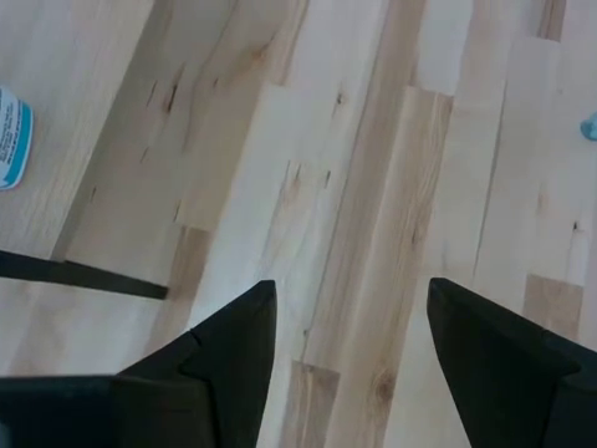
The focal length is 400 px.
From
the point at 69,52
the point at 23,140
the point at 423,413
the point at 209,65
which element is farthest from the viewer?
the point at 209,65

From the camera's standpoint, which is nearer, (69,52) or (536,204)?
(69,52)

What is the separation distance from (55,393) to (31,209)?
20.6 centimetres

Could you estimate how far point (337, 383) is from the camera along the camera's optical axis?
316 millimetres

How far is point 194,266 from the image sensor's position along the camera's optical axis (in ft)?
1.137

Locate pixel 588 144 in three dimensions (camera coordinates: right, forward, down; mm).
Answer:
(259, 346, -71)

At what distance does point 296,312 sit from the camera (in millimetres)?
331

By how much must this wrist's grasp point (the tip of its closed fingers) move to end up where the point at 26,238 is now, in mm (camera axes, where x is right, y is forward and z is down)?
(-149, 95, -13)

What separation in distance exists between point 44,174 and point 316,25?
290mm

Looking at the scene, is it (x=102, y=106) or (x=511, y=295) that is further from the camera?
(x=511, y=295)

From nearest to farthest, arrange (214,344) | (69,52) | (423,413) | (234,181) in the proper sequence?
(214,344) → (69,52) → (423,413) → (234,181)

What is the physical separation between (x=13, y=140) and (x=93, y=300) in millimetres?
182

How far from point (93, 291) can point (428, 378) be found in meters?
0.286

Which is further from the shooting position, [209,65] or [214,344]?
[209,65]

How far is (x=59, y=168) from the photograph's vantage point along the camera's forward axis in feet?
0.696

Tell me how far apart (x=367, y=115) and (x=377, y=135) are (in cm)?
2.2

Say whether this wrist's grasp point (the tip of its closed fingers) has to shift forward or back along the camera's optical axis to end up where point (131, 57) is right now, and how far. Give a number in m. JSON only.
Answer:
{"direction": "forward", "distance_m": 0.117}

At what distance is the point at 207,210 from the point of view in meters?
0.357

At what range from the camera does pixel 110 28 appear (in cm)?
23.1

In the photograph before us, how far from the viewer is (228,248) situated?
13.71 inches

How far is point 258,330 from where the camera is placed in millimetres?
83

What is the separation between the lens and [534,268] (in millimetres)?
325

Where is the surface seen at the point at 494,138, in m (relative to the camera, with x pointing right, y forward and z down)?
(0.176, 0.354, -0.076)

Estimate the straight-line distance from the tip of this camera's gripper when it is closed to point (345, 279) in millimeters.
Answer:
229

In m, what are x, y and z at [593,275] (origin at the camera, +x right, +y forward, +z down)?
(0.244, 0.320, 0.043)

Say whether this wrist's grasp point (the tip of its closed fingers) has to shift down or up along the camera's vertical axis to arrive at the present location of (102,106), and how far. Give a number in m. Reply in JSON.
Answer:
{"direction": "up", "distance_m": 0.083}

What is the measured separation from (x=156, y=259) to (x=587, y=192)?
37.7 cm
